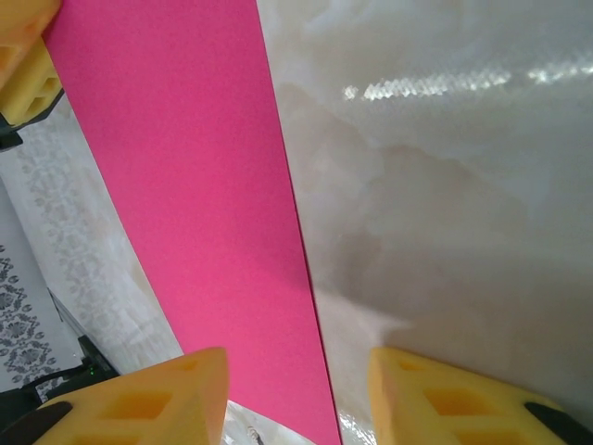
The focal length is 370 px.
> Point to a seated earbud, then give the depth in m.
not in the image
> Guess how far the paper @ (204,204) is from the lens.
0.128 meters
